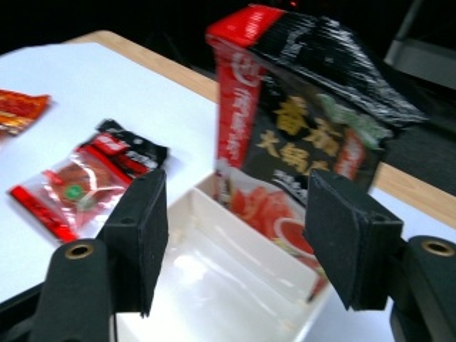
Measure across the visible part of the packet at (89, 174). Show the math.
Actual size ~ 15.2 cm
Edges: (41, 223), (131, 132)
Size in pixels = sqrt((131 - 41)**2 + (223 - 132)**2) = 128 px
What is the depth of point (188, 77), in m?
0.55
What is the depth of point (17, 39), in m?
1.17
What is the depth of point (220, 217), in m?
0.27
